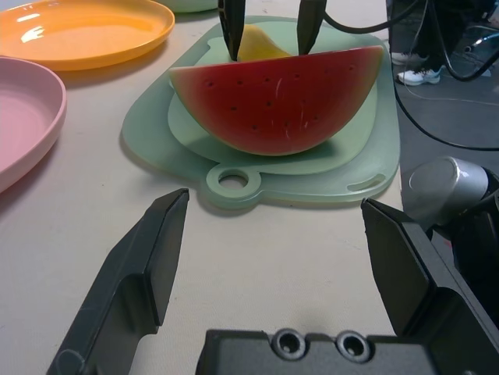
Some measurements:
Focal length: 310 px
Input: Suppose a camera move to centre the round yellow plastic plate at column 59, row 34 is too small. Which side of centre will the round yellow plastic plate at column 59, row 34 still be on, left or right?
Output: left
Input: Is a rightward sweep from the image centre the one that risks meeting the round yellow plastic plate at column 59, row 34?
Output: no
